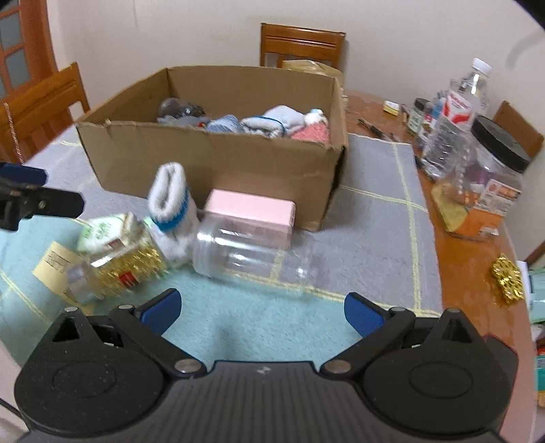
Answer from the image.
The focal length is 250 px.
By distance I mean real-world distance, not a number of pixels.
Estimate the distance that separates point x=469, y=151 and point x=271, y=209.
Looks like 26 cm.
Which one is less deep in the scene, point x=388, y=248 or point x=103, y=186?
It's point x=388, y=248.
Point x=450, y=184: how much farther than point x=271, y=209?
Roughly 5 cm farther from the camera.
